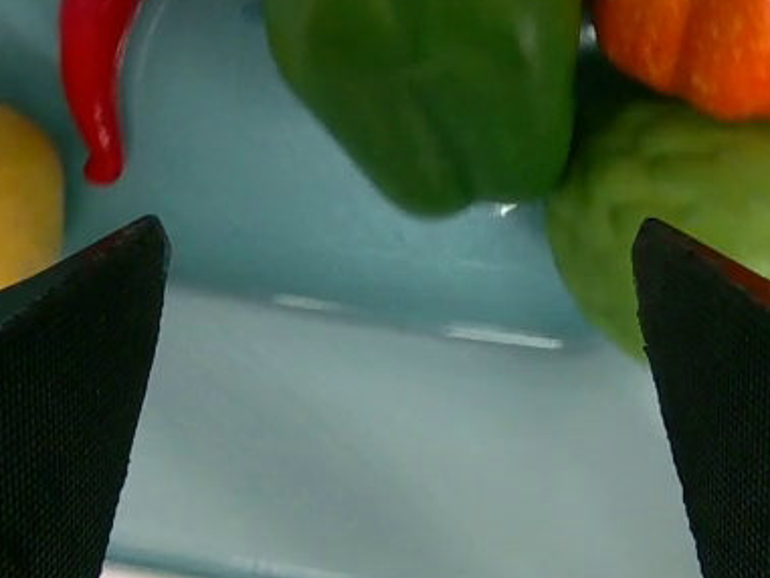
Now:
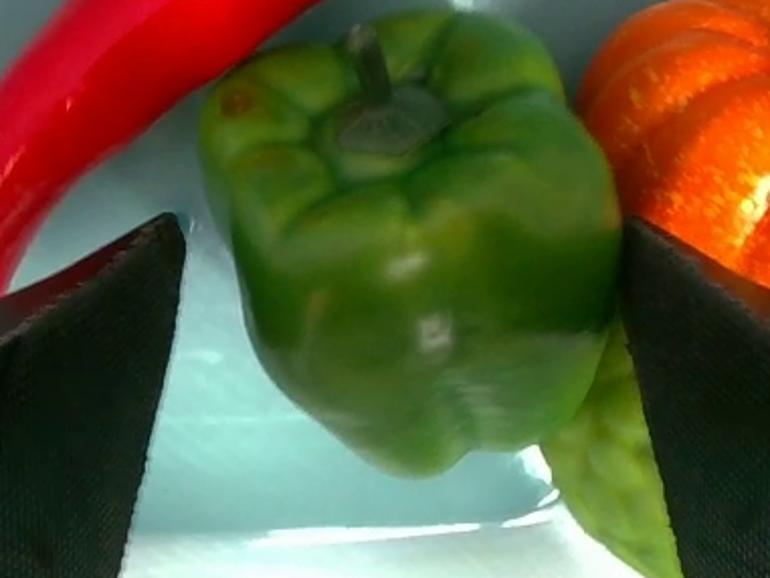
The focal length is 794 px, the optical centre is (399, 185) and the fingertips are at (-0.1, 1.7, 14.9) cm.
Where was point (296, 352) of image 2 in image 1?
[291, 55]
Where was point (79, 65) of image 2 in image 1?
out of view
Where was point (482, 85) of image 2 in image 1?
out of view
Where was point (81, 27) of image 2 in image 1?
out of view
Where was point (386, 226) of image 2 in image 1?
out of view
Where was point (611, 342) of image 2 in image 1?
[588, 114]
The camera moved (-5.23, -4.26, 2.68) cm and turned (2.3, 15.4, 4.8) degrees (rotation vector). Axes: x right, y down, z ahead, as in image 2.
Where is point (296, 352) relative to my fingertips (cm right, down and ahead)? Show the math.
Same point in image 1: (291, 55)
Lens distortion: small
Without the rotation = (291, 55) rotated by (-2.3, -15.4, -4.8) degrees = (51, 98)
Shift in y = 98 - 352 = -254 px
Pixels from centre = 98 - 185 = -87 px
Depth = (focal length * move down - pixels from centre * move ahead) / shift = (794 * (-4.26) - (-87) * 2.68) / (-254) = (-3382.44 - (-233.16)) / (-254) = -3149.28 / (-254) = 12.4 cm
Right of the camera = (x - centre x) * depth / focal length = (296 - 399) * 12.4 / 794 = -1.6 cm
Down from the camera = (y - centre y) * depth / focal length = (352 - 185) * 12.4 / 794 = 2.6 cm
From the fingertips = (right, down, depth) - fingertips = (-1.6, 2.6, 12.4) - (-0.1, 1.7, 14.9) = (-1.5, 0.9, -2.5) cm
Is that point where the fingertips would close? maybe
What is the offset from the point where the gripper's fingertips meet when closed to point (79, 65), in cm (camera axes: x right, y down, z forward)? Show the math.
Same point in image 1: out of view, so can't triangulate
Estimated depth ≈ 13.6 cm
Right of the camera = (x - centre x) * depth / focal length = (79 - 399) * 13.6 / 794 = -5.5 cm
Down from the camera = (y - centre y) * depth / focal length = (65 - 185) * 13.6 / 794 = -2.1 cm
From the fingertips = (right, down, depth) - fingertips = (-5.5, -2.1, 13.6) - (-0.1, 1.7, 14.9) = (-5.4, -3.8, -1.3) cm
Is that point where the fingertips would close? no
